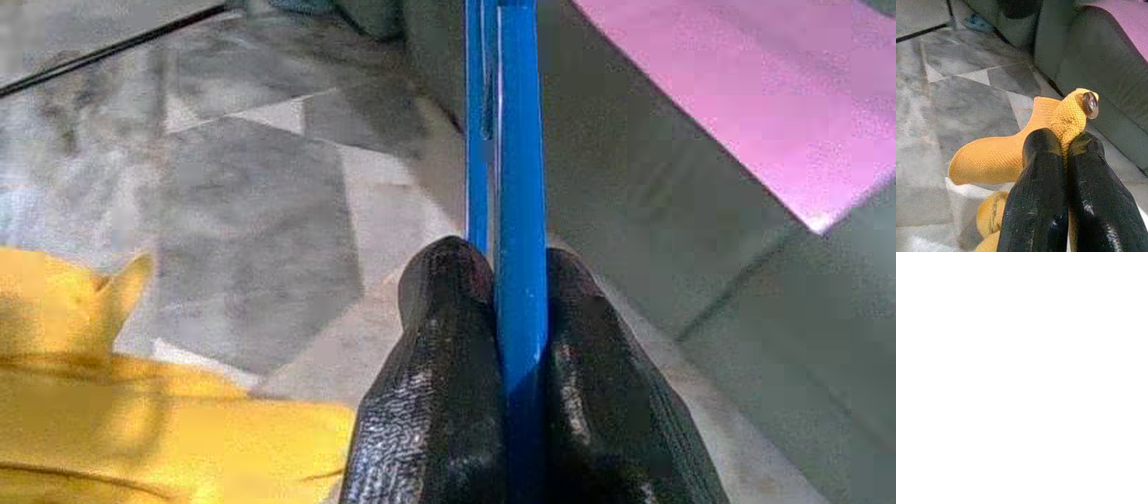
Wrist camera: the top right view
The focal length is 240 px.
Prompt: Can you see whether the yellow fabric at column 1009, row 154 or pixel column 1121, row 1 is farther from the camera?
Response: pixel column 1121, row 1

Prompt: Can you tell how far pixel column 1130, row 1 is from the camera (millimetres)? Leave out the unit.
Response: 843

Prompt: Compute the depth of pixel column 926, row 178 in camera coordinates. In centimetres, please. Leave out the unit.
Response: 77.9

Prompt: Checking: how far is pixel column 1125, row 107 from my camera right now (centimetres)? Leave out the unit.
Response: 79.4

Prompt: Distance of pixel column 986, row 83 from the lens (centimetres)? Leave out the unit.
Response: 105.8

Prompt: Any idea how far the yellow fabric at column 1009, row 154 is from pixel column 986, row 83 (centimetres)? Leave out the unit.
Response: 96.7

